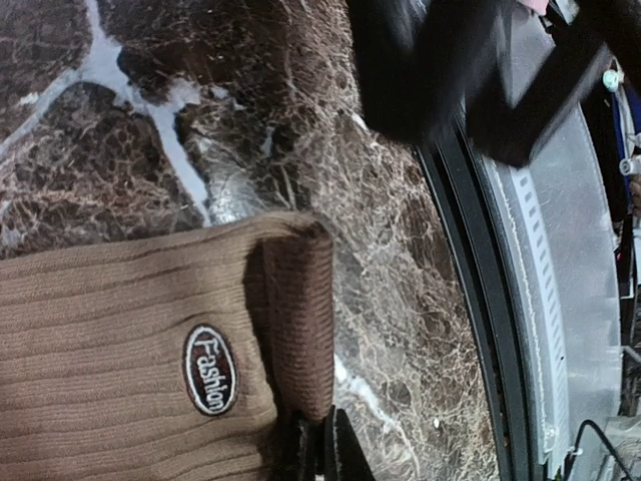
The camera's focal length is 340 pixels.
Q: At what distance from the camera does point column 453, row 178 appear?
A: From where the picture was taken, point column 453, row 178 is about 15.8 cm away.
Q: In terms of depth, which comes first from the camera: point column 511, row 300 or point column 368, row 242?
A: Weighing point column 511, row 300 against point column 368, row 242 for camera distance, the nearer is point column 368, row 242.
Q: For this image, determine the depth of point column 278, row 404.
A: In camera coordinates, point column 278, row 404 has a depth of 9.2 cm.
Q: Estimate the distance from the camera to point column 497, row 254.
A: Point column 497, row 254 has a depth from the camera of 17.5 cm.
Q: i need the depth for point column 312, row 358
A: Looking through the camera, point column 312, row 358 is about 9.0 cm away.
